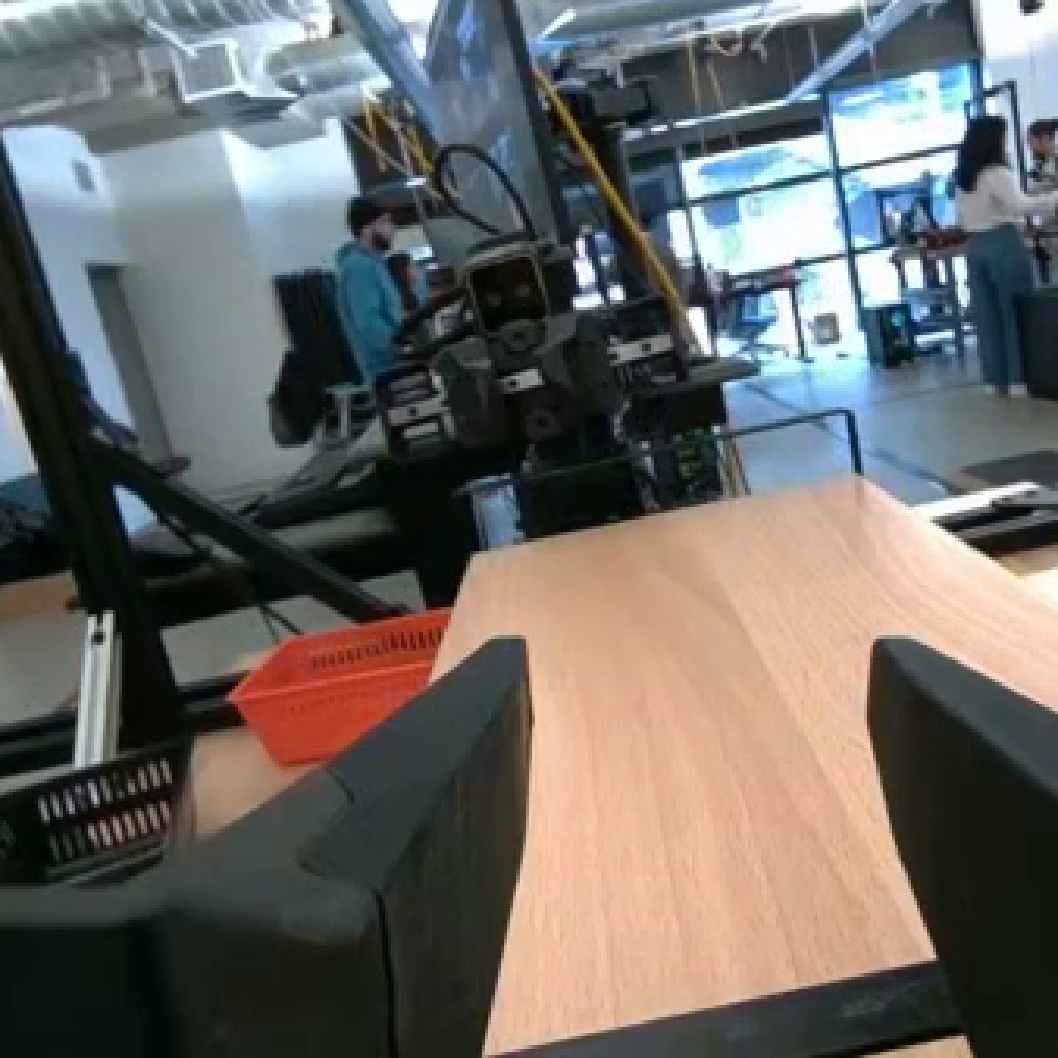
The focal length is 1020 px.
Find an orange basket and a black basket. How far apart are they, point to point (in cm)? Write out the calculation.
Orange basket: pixel (295, 702), depth ≈ 65.9 cm
Black basket: pixel (73, 834), depth ≈ 63.1 cm
Difference across the image ≈ 15.3 cm
Depth difference = 65.9 - 63.1 = 2.8 cm
Distance = sqrt(difference across the image^2 + depth difference^2) = sqrt(15.3^2 + 2.8^2) = 15.6 cm
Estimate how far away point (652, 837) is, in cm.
22.5
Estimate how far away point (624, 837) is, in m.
0.227
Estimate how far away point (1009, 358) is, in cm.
532.3
